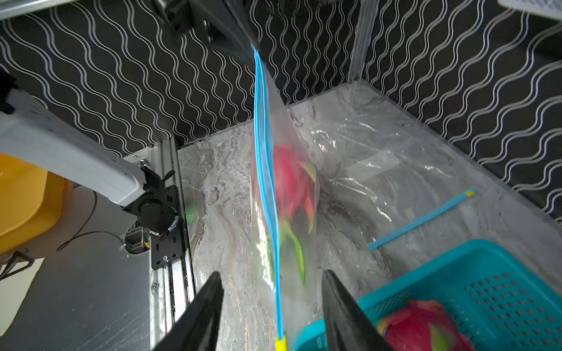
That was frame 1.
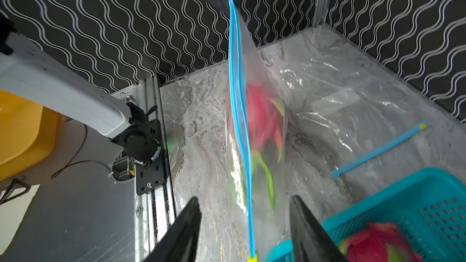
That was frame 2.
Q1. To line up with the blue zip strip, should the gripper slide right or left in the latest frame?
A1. right

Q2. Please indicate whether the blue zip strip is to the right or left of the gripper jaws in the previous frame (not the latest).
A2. right

